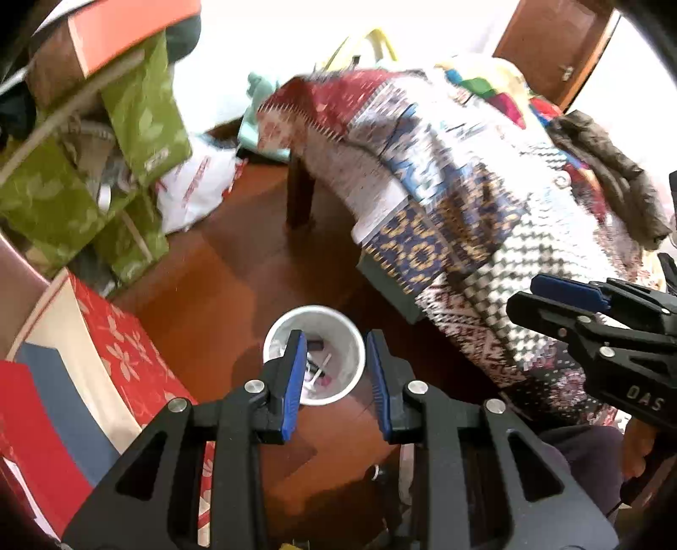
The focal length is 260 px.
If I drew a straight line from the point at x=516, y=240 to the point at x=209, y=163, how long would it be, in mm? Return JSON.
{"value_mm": 769}
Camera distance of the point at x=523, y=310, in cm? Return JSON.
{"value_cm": 11.3}
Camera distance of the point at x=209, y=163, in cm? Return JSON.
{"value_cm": 64.4}
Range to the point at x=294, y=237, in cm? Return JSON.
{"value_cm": 76.9}
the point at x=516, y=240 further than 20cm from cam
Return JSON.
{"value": true}
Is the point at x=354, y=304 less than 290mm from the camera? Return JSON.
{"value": false}
